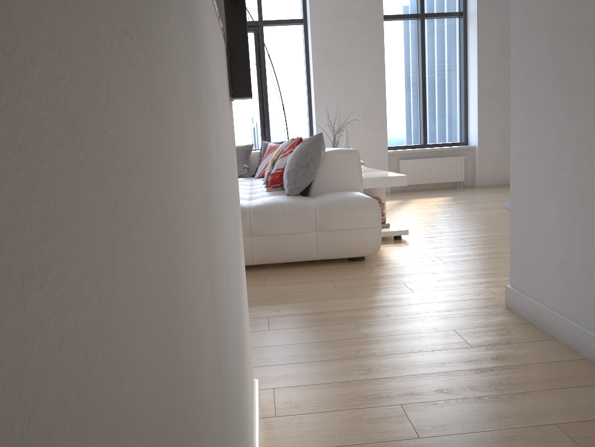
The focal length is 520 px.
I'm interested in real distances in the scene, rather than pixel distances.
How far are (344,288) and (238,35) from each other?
1752 millimetres

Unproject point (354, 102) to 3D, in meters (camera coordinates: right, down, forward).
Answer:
(0.79, -1.67, 7.09)

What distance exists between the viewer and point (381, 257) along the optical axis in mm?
3453

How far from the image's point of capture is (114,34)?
8.3 inches

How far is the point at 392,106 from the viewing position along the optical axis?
25.0 feet

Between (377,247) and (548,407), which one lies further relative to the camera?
(377,247)

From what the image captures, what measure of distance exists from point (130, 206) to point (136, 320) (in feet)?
0.16

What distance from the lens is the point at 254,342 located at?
82.6 inches

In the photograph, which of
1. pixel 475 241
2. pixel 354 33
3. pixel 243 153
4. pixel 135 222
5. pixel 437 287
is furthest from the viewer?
pixel 354 33

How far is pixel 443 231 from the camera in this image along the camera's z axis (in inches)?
166

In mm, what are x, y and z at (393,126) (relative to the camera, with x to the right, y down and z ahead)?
(1419, -1437, 7652)

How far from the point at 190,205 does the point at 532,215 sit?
6.48 ft

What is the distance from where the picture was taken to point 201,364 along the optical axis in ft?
1.33

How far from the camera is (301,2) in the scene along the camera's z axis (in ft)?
23.7

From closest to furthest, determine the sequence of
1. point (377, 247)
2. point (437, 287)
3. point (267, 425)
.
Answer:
point (267, 425) < point (437, 287) < point (377, 247)

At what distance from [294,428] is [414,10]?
720cm

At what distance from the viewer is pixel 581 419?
4.60 ft

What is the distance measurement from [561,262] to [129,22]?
1992 millimetres

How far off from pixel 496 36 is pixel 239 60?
685 cm

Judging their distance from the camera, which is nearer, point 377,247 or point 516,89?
point 516,89

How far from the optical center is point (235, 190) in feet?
3.94

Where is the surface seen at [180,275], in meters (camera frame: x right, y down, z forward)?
(-0.08, 0.03, 0.33)

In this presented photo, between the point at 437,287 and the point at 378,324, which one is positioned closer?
the point at 378,324
